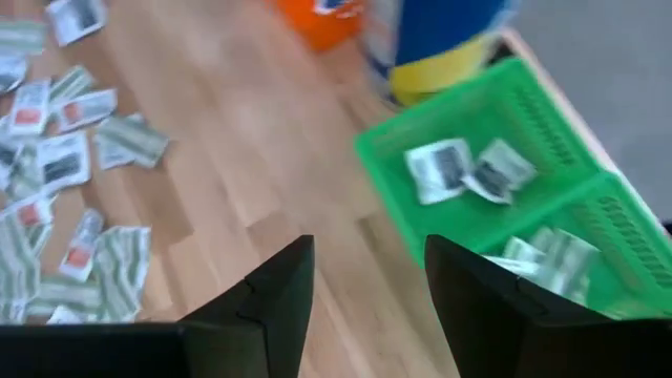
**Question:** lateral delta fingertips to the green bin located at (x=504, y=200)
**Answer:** right by 5.2 in

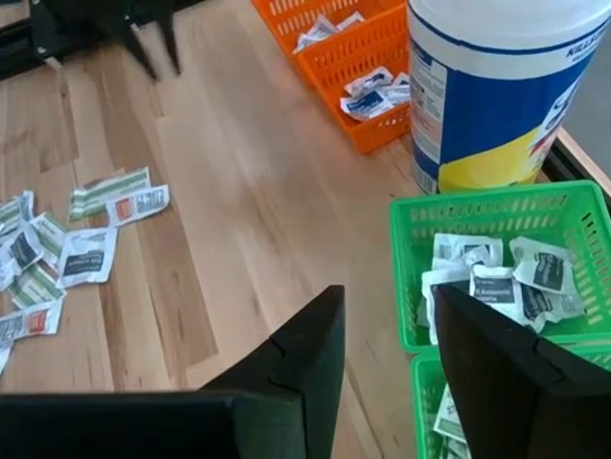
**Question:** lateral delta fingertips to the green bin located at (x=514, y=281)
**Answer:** right by 4.2 in

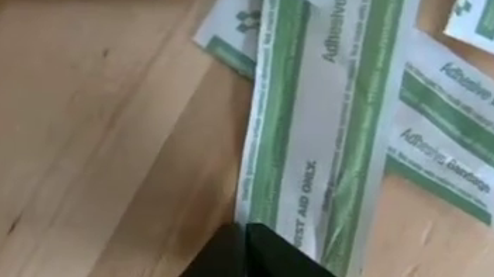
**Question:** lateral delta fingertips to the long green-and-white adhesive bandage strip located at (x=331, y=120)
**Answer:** right by 0.8 in

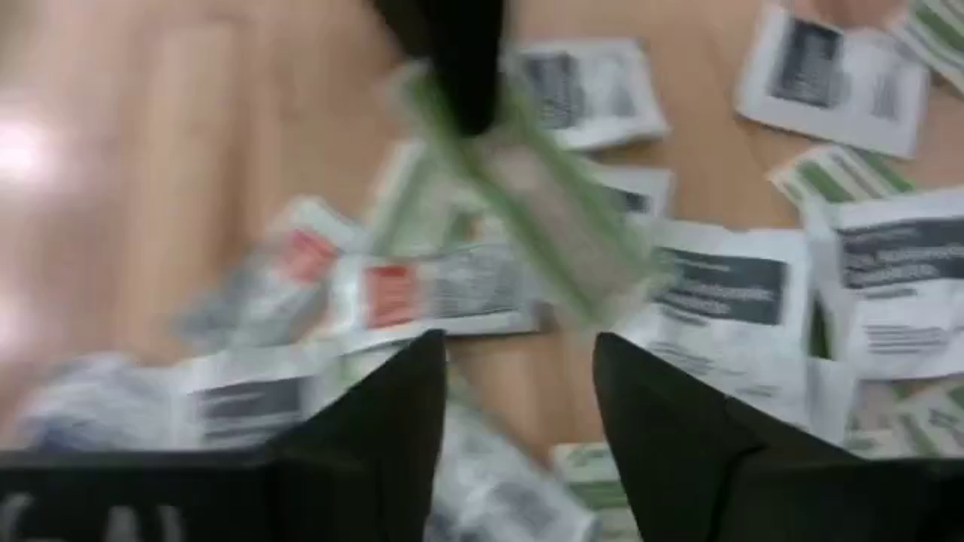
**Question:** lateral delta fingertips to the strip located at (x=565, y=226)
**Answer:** right by 0.6 in

